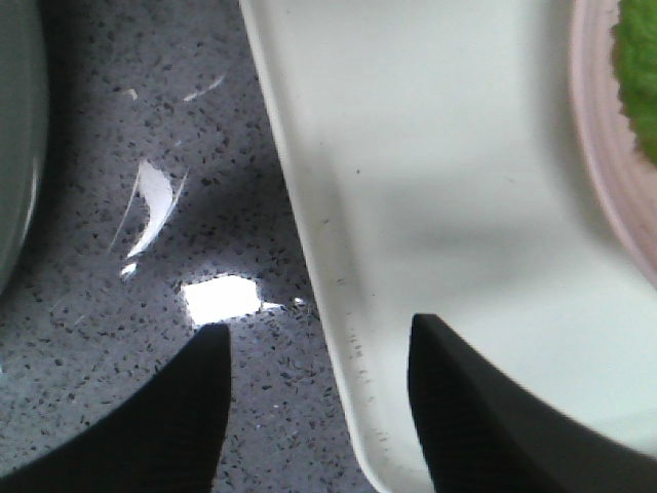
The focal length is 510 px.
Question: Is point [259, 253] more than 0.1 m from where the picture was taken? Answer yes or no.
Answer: Yes.

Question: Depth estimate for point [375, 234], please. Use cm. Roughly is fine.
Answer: 17 cm.

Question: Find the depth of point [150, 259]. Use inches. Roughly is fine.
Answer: 7 in.

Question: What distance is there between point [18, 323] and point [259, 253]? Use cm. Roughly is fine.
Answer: 9 cm.

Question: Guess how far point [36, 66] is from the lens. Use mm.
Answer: 148 mm.

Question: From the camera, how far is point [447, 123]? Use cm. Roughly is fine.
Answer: 17 cm.

